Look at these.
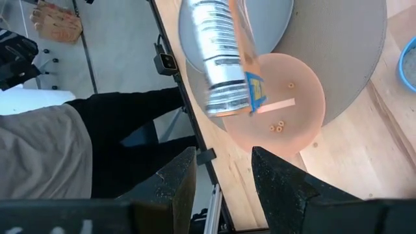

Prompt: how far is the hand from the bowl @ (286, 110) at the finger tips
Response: 28.6 centimeters.

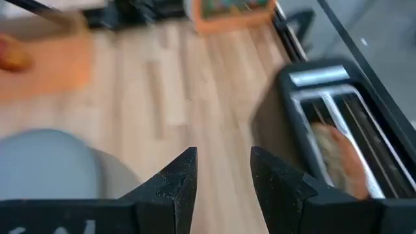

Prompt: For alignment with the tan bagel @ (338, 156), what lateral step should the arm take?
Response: Right 12.4 centimeters.

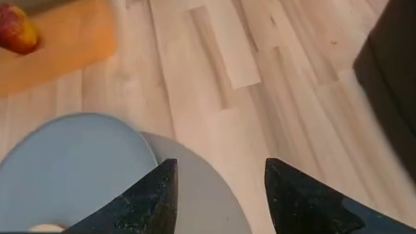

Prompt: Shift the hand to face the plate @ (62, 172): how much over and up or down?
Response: Left 20.1 centimeters, down 16.3 centimeters.

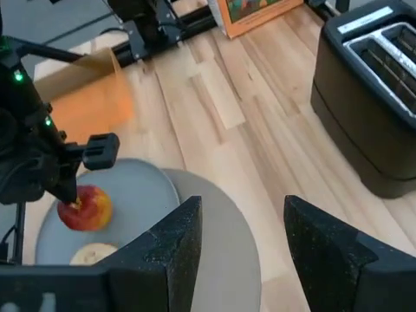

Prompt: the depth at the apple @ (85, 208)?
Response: 41.8 centimeters.

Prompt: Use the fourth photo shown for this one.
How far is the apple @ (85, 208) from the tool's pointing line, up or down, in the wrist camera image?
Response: Down 16.3 centimeters.

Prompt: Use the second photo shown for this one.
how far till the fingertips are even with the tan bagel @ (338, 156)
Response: 8.8 centimeters.

